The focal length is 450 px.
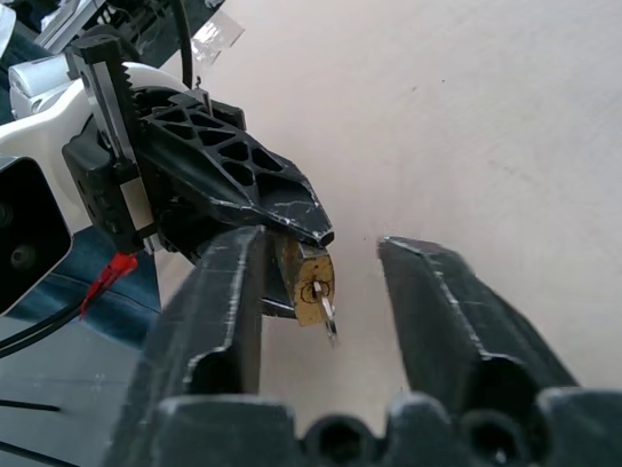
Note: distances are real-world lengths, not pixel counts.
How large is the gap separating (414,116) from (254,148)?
16.8cm

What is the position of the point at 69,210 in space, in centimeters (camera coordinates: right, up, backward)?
(-8.9, 0.9, -16.0)

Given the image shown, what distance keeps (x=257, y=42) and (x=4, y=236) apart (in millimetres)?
372

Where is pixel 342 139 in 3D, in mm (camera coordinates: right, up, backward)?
(20, 61, -290)

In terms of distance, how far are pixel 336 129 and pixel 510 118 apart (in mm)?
110

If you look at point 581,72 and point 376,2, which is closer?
point 581,72

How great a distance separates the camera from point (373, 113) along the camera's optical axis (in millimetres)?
285

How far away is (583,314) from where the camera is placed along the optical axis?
0.164 meters

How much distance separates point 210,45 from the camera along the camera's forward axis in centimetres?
51.5

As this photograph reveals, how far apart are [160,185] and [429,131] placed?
161 mm

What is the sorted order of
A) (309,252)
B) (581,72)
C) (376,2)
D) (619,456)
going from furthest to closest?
(376,2)
(581,72)
(309,252)
(619,456)

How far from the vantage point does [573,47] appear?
22.3cm

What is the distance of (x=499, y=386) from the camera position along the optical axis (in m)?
0.069

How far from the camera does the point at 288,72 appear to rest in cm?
37.5

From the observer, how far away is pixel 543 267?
0.180 meters

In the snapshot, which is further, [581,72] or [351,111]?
[351,111]

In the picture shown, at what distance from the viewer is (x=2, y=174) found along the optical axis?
12.5 cm
